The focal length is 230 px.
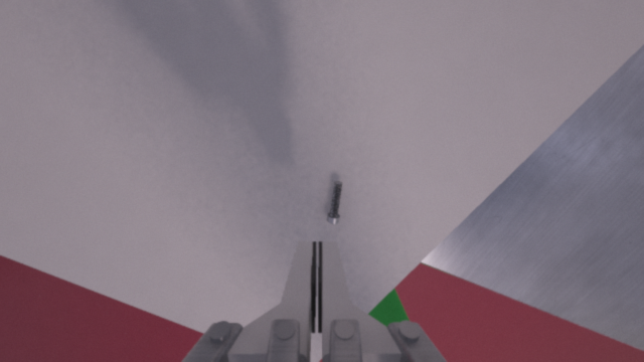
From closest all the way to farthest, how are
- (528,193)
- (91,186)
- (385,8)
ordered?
(385,8)
(91,186)
(528,193)

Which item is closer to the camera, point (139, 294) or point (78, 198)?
point (78, 198)

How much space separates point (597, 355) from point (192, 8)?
220.8 cm

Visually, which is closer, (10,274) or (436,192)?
(436,192)

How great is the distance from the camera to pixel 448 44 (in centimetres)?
11.4

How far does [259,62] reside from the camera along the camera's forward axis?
4.37 inches

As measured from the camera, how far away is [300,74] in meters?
0.114

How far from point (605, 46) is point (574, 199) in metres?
0.090

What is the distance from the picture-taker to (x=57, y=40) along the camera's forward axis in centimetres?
10.3

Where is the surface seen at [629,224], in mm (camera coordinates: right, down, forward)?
(217, 31, 162)

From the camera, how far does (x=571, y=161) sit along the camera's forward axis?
0.463 feet

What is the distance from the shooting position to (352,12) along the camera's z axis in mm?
106

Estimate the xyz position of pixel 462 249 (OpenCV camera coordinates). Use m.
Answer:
(0.098, 0.048, 0.160)

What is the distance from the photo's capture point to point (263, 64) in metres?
0.111

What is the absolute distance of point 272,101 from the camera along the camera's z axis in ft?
0.385

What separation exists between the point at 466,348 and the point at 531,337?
13.34 inches

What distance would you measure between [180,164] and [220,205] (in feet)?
0.103
